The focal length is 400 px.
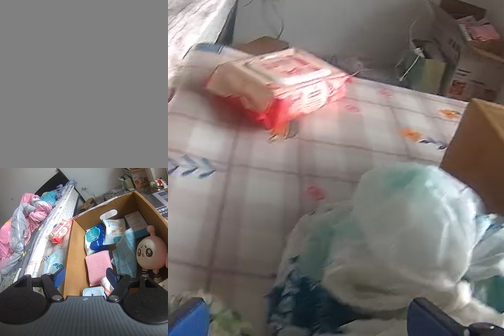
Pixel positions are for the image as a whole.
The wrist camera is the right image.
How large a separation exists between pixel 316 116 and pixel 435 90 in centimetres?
143.8

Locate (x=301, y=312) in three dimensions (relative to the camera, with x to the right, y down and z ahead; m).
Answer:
(-0.025, 0.107, 0.284)

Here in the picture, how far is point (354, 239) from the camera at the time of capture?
0.978 feet

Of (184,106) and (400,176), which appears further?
(184,106)

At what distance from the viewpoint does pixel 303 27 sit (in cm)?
197.2

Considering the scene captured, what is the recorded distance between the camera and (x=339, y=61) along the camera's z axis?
6.555 feet

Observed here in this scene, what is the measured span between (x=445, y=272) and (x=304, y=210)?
0.19 metres

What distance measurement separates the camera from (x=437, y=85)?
1872 millimetres

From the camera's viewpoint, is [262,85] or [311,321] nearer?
[311,321]

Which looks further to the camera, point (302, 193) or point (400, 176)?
point (302, 193)

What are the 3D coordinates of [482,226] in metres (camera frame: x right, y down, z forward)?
(0.108, 0.041, 0.278)

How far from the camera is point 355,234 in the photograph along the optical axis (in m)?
0.30

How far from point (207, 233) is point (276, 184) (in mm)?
104

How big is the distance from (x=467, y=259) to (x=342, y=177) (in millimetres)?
235

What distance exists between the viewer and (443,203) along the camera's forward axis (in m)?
0.28

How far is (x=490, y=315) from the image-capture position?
21.7cm

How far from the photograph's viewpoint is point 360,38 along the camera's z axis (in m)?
2.04
